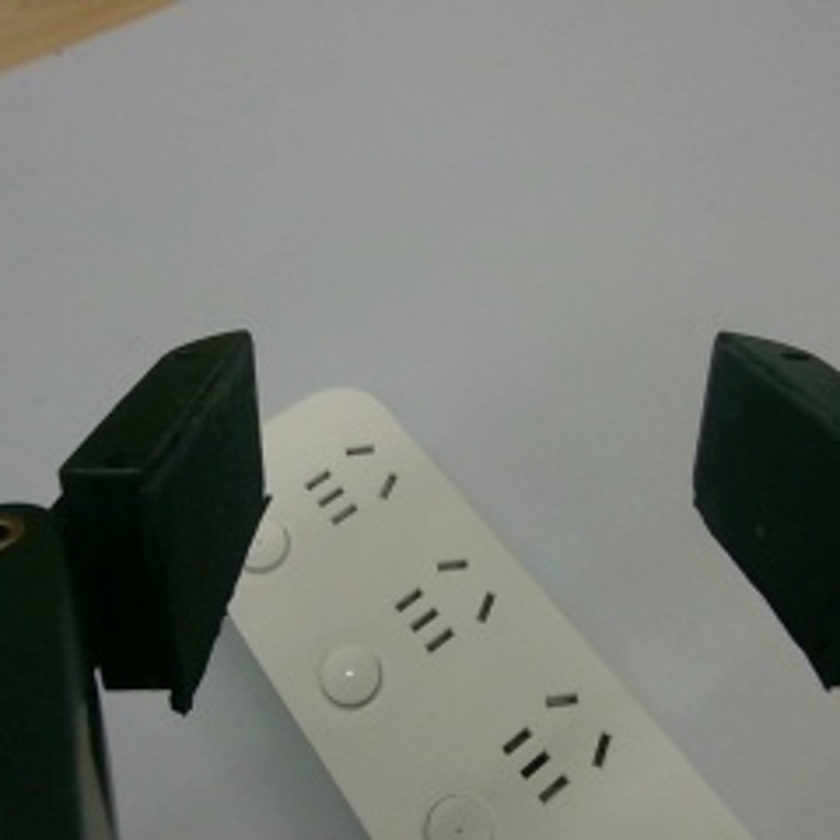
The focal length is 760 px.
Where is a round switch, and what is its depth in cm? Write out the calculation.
Position in the image: (351, 666)
Edge pixels: (350, 645), (350, 705)
Size in the image = 705 - 645 = 60 px
Real size ≈ 1.4 cm
Depth = focal length * real size / size in the image = 760 * 1.4 / 60 = 17.7 cm
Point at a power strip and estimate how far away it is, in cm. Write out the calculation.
Position in the image: (484, 740)
Edge pixels: (335, 776), (543, 599)
Size in the image = sqrt((543 - 335)^2 + (776 - 599)^2) = 273 px
Real size ≈ 6.5 cm
Depth = focal length * real size / size in the image = 760 * 6.5 / 273 = 18.1 cm
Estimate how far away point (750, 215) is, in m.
0.296
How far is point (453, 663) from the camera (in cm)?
18.5
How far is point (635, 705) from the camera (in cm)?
17.9
